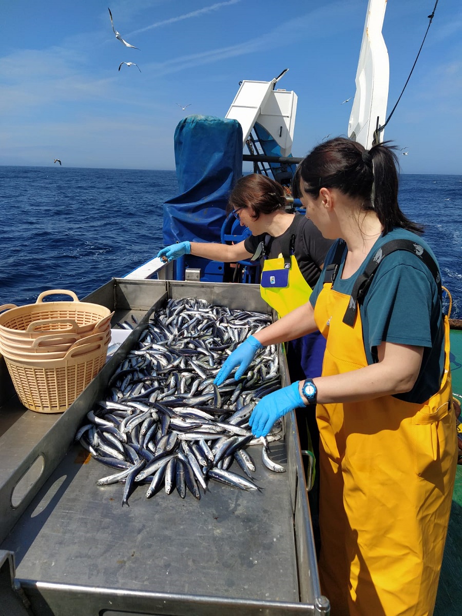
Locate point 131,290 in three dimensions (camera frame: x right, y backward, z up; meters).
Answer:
(-1.32, -5.30, 0.24)

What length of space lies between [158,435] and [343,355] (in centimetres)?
137

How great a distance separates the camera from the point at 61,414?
298 cm

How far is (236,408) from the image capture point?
119 inches

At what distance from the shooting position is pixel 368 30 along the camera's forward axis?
7.45m

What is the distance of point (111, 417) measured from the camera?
9.32 feet

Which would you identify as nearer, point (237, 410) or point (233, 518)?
point (233, 518)

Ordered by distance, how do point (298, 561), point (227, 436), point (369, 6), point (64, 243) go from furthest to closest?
point (64, 243)
point (369, 6)
point (227, 436)
point (298, 561)

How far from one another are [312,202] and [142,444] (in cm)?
185

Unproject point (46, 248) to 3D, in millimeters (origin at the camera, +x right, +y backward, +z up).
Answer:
(-10413, -22516, 3384)

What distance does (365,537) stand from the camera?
2.22 meters

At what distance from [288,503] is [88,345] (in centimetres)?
170

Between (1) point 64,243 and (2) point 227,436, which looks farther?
(1) point 64,243

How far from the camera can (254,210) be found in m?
3.76

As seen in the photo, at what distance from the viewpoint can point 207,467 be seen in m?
2.40

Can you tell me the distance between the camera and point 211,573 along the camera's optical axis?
178 centimetres

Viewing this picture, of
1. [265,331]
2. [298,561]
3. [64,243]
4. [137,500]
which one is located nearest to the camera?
[298,561]

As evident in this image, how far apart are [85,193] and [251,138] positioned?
165 ft

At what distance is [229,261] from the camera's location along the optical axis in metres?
4.83

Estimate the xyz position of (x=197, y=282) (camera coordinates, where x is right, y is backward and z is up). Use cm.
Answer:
(-44, -533, 34)

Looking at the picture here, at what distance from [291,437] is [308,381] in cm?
41

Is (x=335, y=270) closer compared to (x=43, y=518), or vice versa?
(x=43, y=518)

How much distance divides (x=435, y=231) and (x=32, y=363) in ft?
99.0
